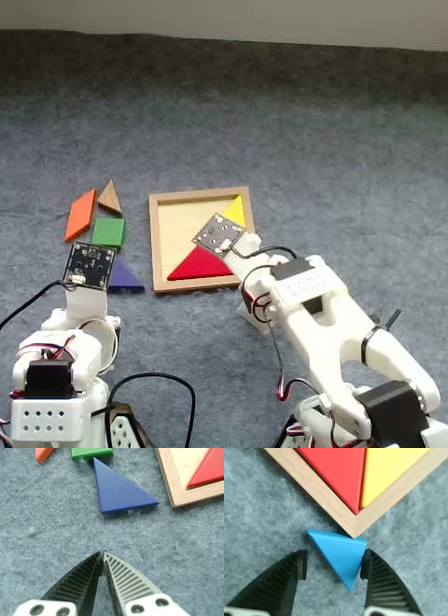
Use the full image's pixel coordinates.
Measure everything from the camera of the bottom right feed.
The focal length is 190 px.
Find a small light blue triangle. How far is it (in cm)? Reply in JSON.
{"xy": [342, 552], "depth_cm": 10.5}
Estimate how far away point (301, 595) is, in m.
0.124
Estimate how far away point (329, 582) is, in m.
0.122
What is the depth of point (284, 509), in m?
0.108
